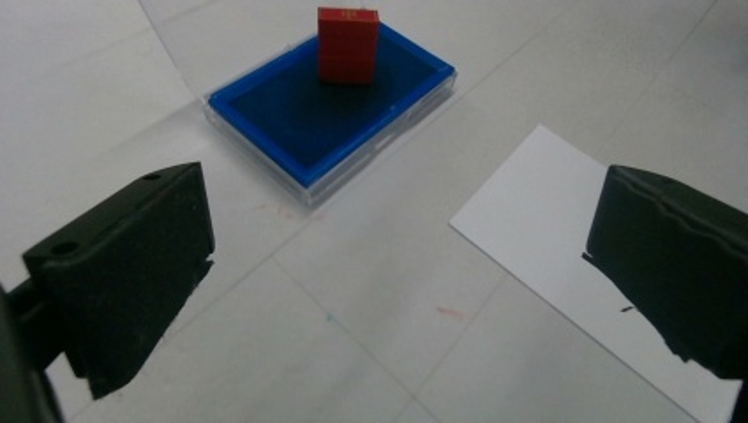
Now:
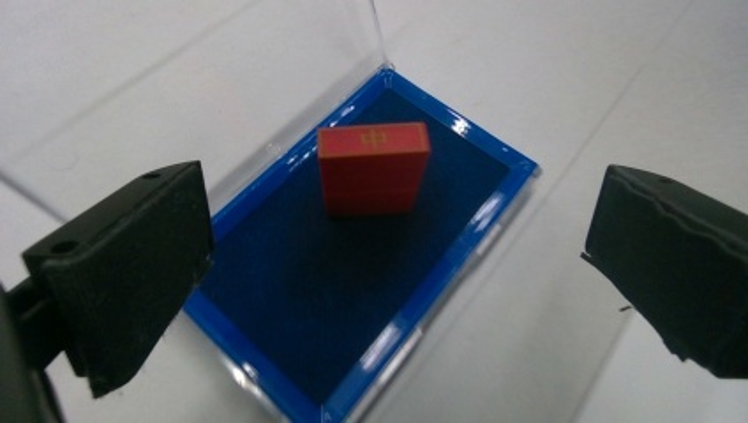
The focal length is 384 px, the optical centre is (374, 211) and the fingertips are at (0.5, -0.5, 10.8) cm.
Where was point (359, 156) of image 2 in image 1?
[340, 22]
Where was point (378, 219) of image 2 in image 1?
[350, 87]
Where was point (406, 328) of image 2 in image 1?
[363, 138]
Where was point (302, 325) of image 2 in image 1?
[299, 132]
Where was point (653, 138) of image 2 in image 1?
[539, 72]
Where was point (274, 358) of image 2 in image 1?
[280, 145]
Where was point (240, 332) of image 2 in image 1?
[261, 131]
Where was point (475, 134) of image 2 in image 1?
[417, 51]
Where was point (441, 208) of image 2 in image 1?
[390, 86]
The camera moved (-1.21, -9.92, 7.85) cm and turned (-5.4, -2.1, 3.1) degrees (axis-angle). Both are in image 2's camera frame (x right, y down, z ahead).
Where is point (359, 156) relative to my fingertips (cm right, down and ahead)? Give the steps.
Match in image 1: (340, 22)
Lens distortion: small
Corrected for the turn = (340, 22) rotated by (5.4, 2.1, -3.1) degrees = (341, -23)
Disparity in y = -23 - 156 = -179 px
Pixels from centre = -23 - 211 = -234 px
Depth = (focal length * move down - pixels from centre * move ahead) / disparity = (384 * (-9.92) - (-234) * 7.85) / (-179) = (-3809.28 - (-1836.9)) / (-179) = -1972.38 / (-179) = 11.0 cm
Right of the camera = (x - centre x) * depth / focal length = (359 - 374) * 11.0 / 384 = -0.4 cm
Down from the camera = (y - centre y) * depth / focal length = (156 - 211) * 11.0 / 384 = -1.6 cm
From the fingertips = (right, down, depth) - fingertips = (-0.4, -1.6, 11.0) - (0.5, -0.5, 10.8) = (-0.9, -1.1, 0.2) cm
Would the fingertips close on that exact spot? maybe
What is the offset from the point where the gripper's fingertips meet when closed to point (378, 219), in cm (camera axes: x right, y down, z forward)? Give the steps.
Match in image 1: (350, 87)
Lens distortion: small
Corrected for the turn = (350, 87) rotated by (5.4, 2.1, -3.1) degrees = (356, 47)
Disparity in y = 47 - 219 = -172 px
Pixels from centre = 47 - 211 = -164 px
Depth = (focal length * move down - pixels from centre * move ahead) / disparity = (384 * (-9.92) - (-164) * 7.85) / (-172) = (-3809.28 - (-1287.4)) / (-172) = -2521.88 / (-172) = 14.7 cm
Right of the camera = (x - centre x) * depth / focal length = (378 - 374) * 14.7 / 384 = 0.2 cm
Down from the camera = (y - centre y) * depth / focal length = (219 - 211) * 14.7 / 384 = 0.3 cm
From the fingertips = (right, down, depth) - fingertips = (0.2, 0.3, 14.7) - (0.5, -0.5, 10.8) = (-0.3, 0.8, 3.9) cm
Would the fingertips close on that exact spot? no
